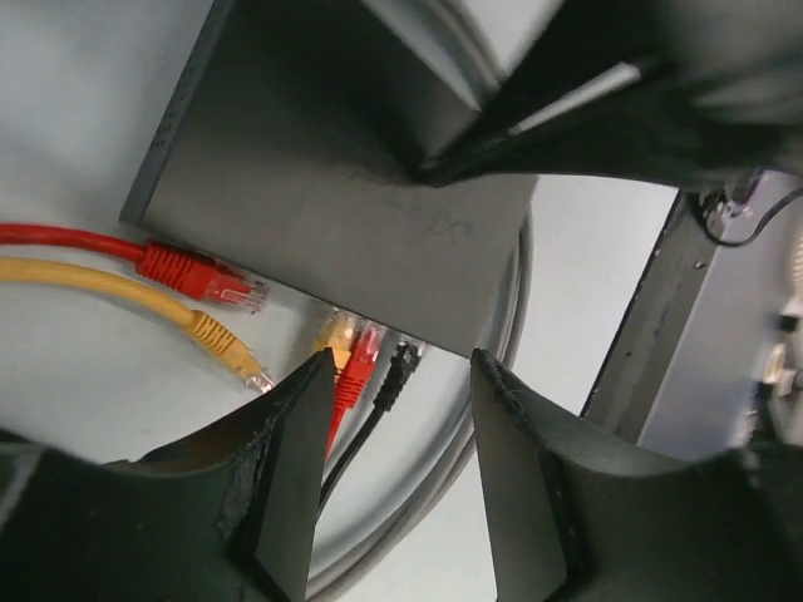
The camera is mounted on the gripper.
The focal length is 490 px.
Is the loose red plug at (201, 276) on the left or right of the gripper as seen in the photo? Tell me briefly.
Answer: Left, no doubt.
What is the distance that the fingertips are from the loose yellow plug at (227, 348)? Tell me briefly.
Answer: 6.2 cm in a straight line.
